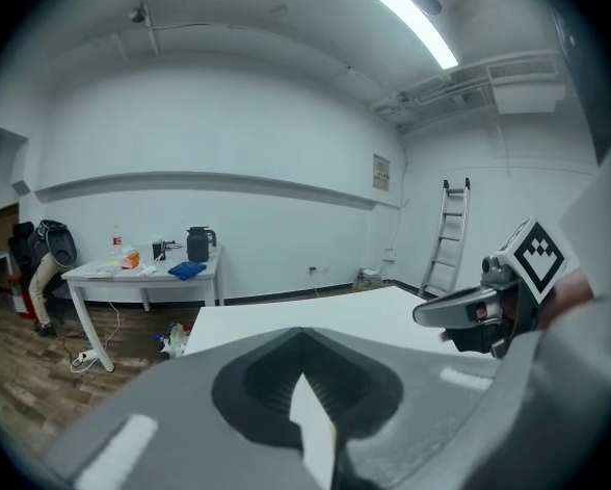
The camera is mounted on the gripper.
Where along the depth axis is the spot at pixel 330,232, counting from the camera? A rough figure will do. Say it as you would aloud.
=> Two hundred eleven centimetres.
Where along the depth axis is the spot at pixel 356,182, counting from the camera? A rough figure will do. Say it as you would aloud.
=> Two hundred ten centimetres.
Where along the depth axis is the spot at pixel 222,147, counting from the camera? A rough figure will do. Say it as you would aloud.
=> One hundred thirty-one centimetres.
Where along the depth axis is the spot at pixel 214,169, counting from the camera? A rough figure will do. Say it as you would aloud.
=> One hundred thirty-two centimetres.
